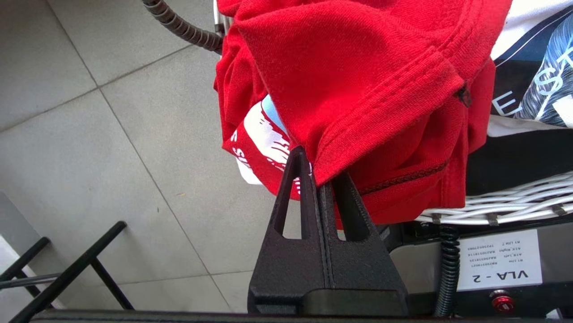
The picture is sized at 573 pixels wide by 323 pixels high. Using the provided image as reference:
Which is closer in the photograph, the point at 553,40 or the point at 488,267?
the point at 553,40

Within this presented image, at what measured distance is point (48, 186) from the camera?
2.872 ft

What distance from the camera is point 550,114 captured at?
0.622 ft

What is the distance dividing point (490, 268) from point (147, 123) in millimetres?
704

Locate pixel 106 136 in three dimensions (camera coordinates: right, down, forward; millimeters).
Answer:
(-446, -70, 723)

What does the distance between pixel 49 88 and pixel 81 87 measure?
0.090 meters

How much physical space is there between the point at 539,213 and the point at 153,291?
1.173 meters

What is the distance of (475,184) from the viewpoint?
25.4 cm

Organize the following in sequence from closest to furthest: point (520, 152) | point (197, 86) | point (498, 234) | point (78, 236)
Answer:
point (520, 152)
point (498, 234)
point (197, 86)
point (78, 236)

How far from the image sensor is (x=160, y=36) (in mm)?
580

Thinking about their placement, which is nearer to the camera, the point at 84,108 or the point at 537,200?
the point at 537,200

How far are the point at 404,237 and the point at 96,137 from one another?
74.2cm

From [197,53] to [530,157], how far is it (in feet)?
1.828

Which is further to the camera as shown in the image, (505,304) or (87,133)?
(87,133)

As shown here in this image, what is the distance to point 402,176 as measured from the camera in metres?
0.136

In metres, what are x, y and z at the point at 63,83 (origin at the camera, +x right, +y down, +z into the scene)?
(-0.516, -0.189, 0.674)

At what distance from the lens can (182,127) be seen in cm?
66.6

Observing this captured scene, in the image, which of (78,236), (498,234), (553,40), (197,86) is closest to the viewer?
(553,40)

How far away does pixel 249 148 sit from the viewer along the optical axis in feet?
0.675

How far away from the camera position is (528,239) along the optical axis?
34.1 cm

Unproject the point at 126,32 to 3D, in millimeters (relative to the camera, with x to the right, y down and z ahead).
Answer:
(-322, -267, 589)

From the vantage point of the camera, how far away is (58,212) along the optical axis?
0.943m

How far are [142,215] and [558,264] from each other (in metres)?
0.901
